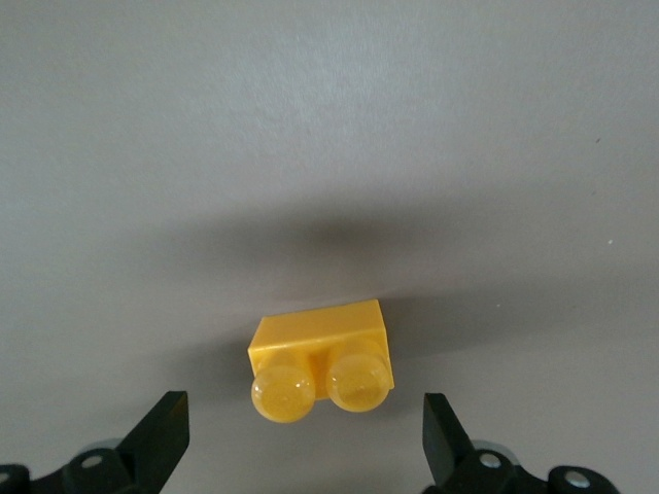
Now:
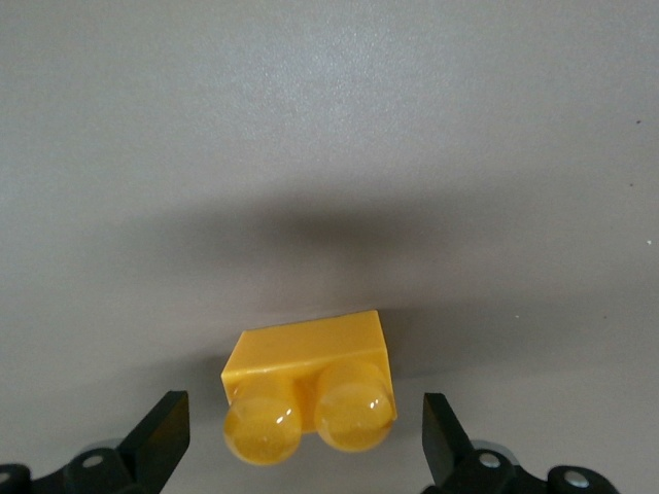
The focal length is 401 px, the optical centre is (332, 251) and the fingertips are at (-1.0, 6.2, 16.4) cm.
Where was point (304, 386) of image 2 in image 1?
[317, 360]
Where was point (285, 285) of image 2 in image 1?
[299, 278]
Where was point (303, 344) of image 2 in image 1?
[315, 326]
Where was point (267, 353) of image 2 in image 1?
[285, 333]
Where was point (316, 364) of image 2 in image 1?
[327, 341]
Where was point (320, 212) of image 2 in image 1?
[330, 216]
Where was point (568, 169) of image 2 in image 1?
[540, 179]
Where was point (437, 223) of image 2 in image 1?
[429, 225]
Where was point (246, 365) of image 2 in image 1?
[268, 342]
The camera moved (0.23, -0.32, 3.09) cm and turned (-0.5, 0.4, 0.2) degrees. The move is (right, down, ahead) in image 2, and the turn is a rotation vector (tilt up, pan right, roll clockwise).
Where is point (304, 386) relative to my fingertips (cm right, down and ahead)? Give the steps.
Same point in image 1: (317, 360)
Lens distortion: small
Corrected for the turn = (317, 360) rotated by (0.5, -0.4, -0.2) degrees = (315, 356)
Disparity in y = 356 − 386 = -30 px
Pixels from centre = 356 − 251 = 105 px
Depth = (focal length × move down − pixels from centre × move ahead) ÷ disparity = (401 × (-0.32) − 105 × 3.09) ÷ (-30) = (-128.32 − 324.45) ÷ (-30) = -452.77 ÷ (-30) = 15.1 cm
Right of the camera = (x − centre x) × depth ÷ focal length = (304 − 332) × 15.1 ÷ 401 = -1.1 cm
Down from the camera = (y − centre y) × depth ÷ focal length = (386 − 251) × 15.1 ÷ 401 = 5.1 cm
From the fingertips = (right, down, depth) − fingertips = (-1.1, 5.1, 15.1) − (-1.0, 6.2, 16.4) = (-0.1, -1.1, -1.3) cm
Is that point where the fingertips would close? maybe
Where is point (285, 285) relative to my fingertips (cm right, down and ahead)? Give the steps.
Same point in image 1: (299, 278)
Lens distortion: small
Corrected for the turn = (299, 278) rotated by (0.5, -0.4, -0.2) degrees = (296, 275)
Disparity in x = 296 − 285 = 11 px
Pixels from centre = 296 − 332 = -36 px
Depth = (focal length × move right − pixels from centre × move ahead) ÷ disparity = (401 × 0.23 − (-36) × 3.09) ÷ 11 = (92.23 − (-111.24)) ÷ 11 = 203.47 ÷ 11 = 18.5 cm
Right of the camera = (x − centre x) × depth ÷ focal length = (285 − 332) × 18.5 ÷ 401 = -2.2 cm
Down from the camera = (y − centre y) × depth ÷ focal length = (285 − 251) × 18.5 ÷ 401 = 1.6 cm
From the fingertips = (right, down, depth) − fingertips = (-2.2, 1.6, 18.5) − (-1.0, 6.2, 16.4) = (-1.2, -4.6, 2.1) cm
Is that point where the fingertips would close? no
